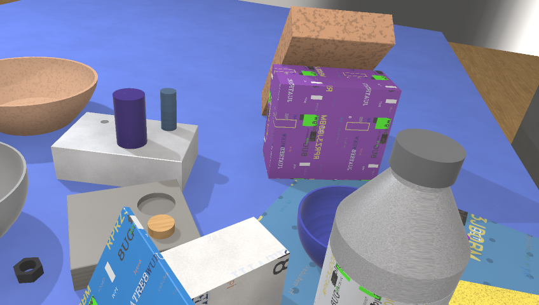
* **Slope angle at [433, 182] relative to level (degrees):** 90
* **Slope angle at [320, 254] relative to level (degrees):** 83
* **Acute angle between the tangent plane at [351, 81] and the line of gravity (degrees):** 90
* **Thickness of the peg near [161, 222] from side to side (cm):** 2.0
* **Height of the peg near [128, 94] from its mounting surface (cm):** 4.9
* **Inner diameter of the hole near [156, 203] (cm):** 3.1
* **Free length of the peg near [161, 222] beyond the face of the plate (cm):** 0.7
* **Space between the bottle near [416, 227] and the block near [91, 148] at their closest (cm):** 17.8
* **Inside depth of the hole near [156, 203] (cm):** 0.5
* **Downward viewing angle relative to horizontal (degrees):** 30
